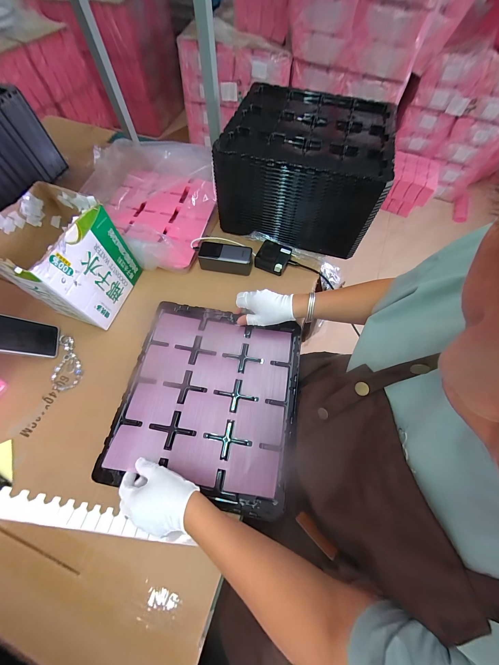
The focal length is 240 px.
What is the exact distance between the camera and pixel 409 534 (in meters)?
0.210

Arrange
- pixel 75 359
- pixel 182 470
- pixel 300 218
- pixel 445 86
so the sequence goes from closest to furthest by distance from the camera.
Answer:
1. pixel 182 470
2. pixel 75 359
3. pixel 300 218
4. pixel 445 86

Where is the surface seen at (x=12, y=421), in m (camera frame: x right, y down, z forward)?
(-0.463, 0.174, 0.464)

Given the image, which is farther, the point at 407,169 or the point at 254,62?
the point at 407,169

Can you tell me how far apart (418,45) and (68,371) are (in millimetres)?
2186

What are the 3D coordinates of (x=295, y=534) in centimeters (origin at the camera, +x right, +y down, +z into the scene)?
(7.9, 34.8, 41.1)

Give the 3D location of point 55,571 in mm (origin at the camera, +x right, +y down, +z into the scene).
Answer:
(-301, 372, 370)

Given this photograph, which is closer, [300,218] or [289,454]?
[289,454]

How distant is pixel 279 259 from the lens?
59.0cm

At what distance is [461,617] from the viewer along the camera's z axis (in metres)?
0.166

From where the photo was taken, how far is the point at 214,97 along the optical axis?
2.052ft

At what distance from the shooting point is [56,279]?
0.400 meters

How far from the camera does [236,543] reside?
314 mm

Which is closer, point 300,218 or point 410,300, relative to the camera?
point 410,300

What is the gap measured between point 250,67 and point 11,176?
1.626 metres

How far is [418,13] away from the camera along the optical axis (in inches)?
44.02

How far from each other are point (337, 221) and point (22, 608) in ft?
2.920

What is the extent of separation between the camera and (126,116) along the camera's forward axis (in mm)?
733

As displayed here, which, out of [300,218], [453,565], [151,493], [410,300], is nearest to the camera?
[453,565]

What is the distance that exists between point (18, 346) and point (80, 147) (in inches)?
36.67

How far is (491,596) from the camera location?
15.7cm

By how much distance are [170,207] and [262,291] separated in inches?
15.95

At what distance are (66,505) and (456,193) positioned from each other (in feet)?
9.745
